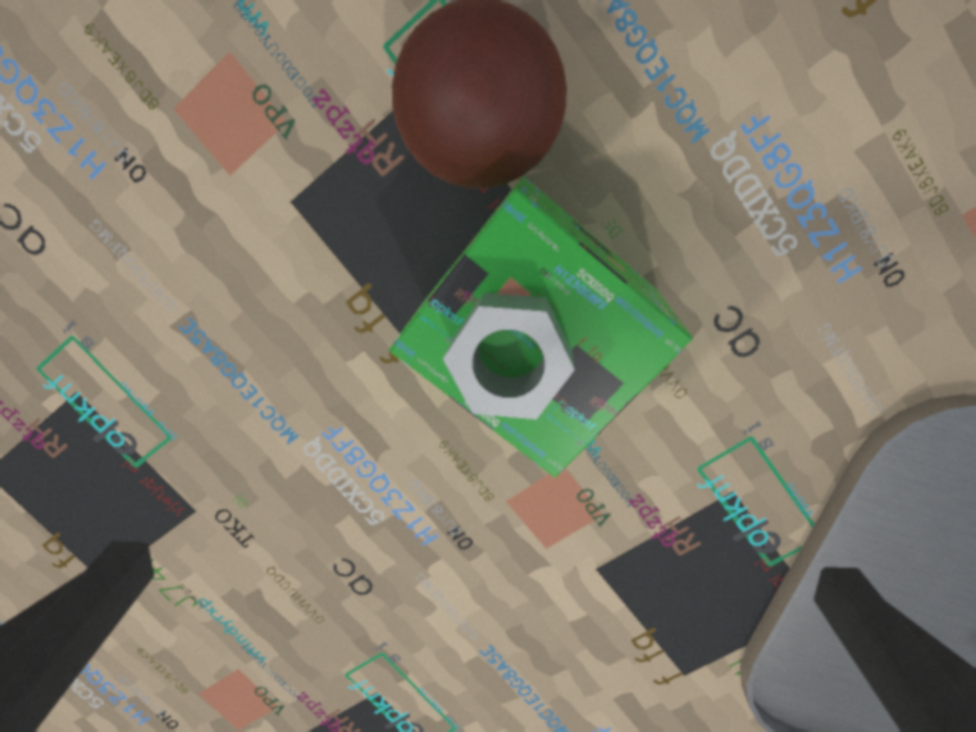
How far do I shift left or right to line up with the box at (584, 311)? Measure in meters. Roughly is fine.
right 0.03 meters
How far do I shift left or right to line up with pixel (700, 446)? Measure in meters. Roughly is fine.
right 0.09 meters
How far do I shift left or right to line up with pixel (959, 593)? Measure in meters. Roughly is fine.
right 0.21 meters
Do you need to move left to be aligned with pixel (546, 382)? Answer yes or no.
no
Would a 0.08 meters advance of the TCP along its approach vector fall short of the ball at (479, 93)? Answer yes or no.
yes
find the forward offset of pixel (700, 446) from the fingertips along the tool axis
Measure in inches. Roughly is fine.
6 inches
